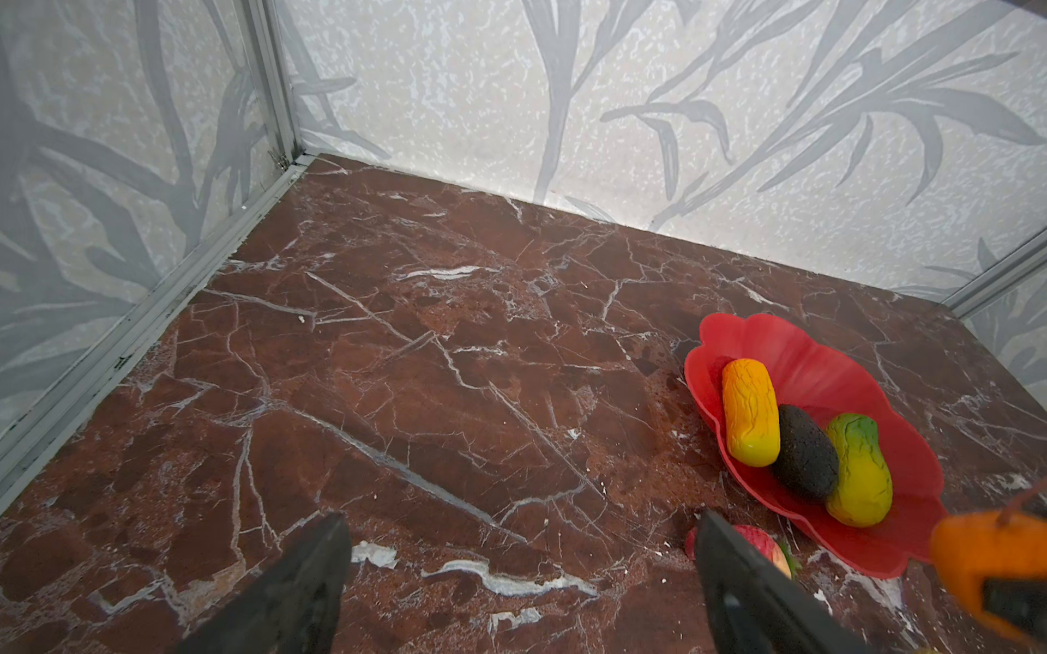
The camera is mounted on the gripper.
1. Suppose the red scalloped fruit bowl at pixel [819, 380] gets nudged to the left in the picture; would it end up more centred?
yes
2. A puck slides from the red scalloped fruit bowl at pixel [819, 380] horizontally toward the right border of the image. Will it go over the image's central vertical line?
no
